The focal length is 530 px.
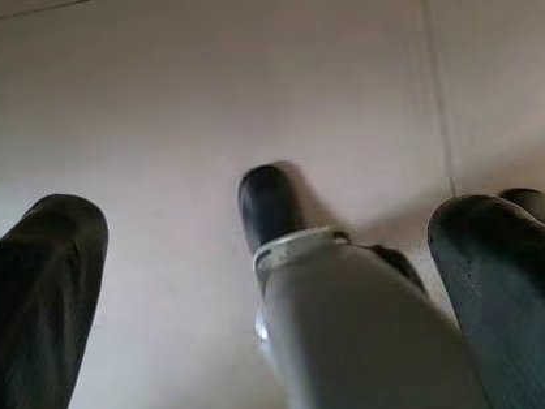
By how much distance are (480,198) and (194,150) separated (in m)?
0.543

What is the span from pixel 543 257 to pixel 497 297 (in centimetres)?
1.0

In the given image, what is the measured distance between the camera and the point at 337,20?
2.025ft

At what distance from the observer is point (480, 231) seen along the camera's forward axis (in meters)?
0.089

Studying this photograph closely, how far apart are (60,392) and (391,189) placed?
0.591 m

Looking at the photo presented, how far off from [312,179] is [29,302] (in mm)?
577

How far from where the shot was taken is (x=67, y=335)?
0.079 metres

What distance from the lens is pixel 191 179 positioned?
0.627 metres

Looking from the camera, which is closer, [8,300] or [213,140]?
[8,300]

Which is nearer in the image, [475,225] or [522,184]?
[475,225]

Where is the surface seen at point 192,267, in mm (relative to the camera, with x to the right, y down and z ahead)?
(-98, 77, 637)

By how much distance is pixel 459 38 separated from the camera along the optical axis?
24.72 inches

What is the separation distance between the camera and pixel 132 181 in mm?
622

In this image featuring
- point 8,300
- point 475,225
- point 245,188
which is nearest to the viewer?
point 8,300

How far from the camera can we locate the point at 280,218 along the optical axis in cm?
58.8

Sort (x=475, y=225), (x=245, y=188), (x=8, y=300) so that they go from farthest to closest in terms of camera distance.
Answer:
(x=245, y=188), (x=475, y=225), (x=8, y=300)

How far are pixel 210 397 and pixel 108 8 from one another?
0.486 meters

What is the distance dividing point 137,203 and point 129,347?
179 mm

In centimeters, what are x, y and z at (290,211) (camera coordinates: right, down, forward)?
(1.9, 0.8, 59.6)

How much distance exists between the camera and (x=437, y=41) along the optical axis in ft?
2.056

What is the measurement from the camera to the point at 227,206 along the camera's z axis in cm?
63.2

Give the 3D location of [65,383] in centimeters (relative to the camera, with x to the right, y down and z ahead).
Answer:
(-3.2, 2.8, 8.1)
